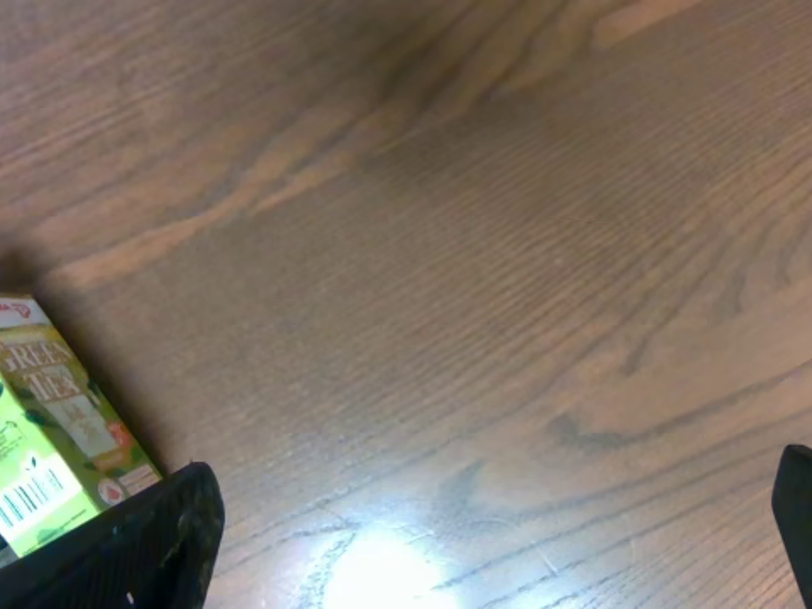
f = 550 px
Give the straight-line distance between the juice box at (48, 459) and the tool tip. (Unit: millimetres) Just the number. 238
